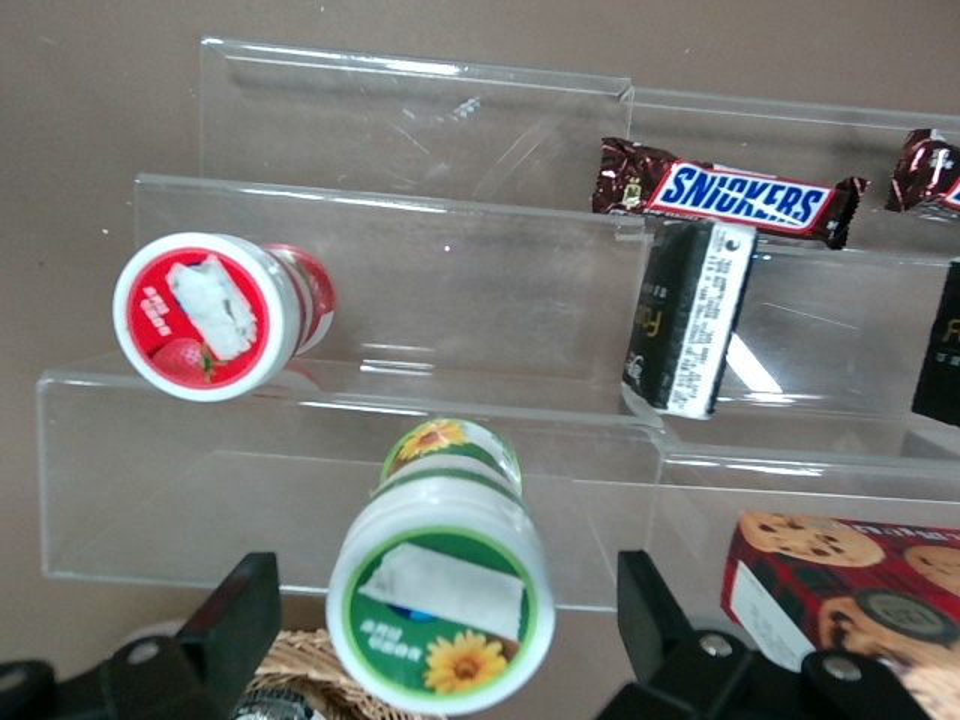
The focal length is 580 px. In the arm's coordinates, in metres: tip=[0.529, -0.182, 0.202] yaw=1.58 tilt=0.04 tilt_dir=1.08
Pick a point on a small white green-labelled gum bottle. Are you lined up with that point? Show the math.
Small white green-labelled gum bottle: at (438, 599)
Spot straight below the gripper: (450, 559)
Error right in the picture ~ -0.002 m
Error up in the picture ~ 0.002 m
Picture right, in the arm's axes = (cos(yaw), sin(yaw)) = (cos(1.58), sin(1.58)) = (-0.009, 1.000)
Picture up, in the arm's axes = (-sin(yaw), cos(yaw)) = (-1.000, -0.009)
Move = error right * picture right + error up * picture up = -0.002 * (-0.009, 1.000) + 0.002 * (-1.000, -0.009) = (-0.002, -0.002) m
Goal = tip + move = (0.529, -0.182) + (-0.002, -0.002) = (0.527, -0.184) m
Length of the move = sqrt((-0.002)**2 + (-0.002)**2) = 0.003 m
Lined up (within 0.02 m)? 0.003 < 0.02, so yes
